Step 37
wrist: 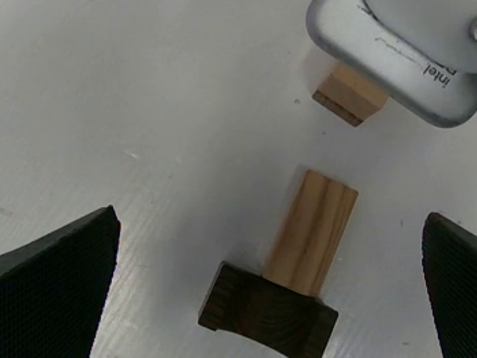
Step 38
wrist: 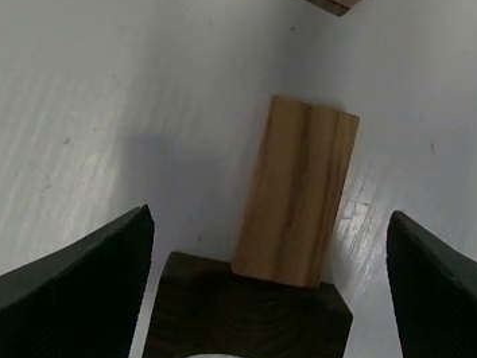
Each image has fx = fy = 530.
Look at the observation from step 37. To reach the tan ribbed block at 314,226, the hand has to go right.
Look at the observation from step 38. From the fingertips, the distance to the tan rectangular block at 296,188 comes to 2.4 cm.
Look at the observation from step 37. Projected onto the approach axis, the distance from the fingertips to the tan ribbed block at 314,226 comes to 6.2 cm.
